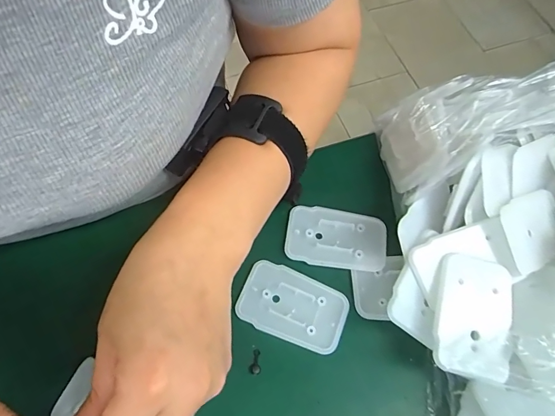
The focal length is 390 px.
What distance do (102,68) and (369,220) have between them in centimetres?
20.2

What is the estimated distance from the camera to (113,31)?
0.491 feet

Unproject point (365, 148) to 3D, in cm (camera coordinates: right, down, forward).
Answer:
(7.3, -4.9, 33.2)

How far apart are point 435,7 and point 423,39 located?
4.23 inches

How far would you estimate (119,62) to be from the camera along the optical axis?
156mm

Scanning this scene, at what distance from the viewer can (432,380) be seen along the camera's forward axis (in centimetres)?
24.7

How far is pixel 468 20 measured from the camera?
137.4cm

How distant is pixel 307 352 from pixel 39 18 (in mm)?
224

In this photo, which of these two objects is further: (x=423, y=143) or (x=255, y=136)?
(x=423, y=143)

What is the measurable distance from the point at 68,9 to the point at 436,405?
27.5cm

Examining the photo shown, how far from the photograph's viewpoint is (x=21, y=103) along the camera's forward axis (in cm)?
14.6

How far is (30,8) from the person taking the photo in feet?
0.422

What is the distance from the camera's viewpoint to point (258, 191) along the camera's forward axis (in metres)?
0.226

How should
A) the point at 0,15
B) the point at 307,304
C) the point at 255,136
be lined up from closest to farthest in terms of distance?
the point at 0,15, the point at 255,136, the point at 307,304

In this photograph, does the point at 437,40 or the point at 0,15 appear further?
the point at 437,40

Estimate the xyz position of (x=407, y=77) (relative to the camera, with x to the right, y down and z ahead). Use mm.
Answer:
(408, -413, 1271)

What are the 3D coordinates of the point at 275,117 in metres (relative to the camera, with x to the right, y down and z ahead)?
(-0.002, -0.055, 0.240)

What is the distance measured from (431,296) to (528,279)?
2.35 inches

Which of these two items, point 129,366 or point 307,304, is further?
point 307,304

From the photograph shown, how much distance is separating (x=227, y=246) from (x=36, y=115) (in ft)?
0.350

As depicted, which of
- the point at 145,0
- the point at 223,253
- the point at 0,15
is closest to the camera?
the point at 0,15

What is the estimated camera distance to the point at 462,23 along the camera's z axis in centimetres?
138.0

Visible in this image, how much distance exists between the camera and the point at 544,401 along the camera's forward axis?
209mm
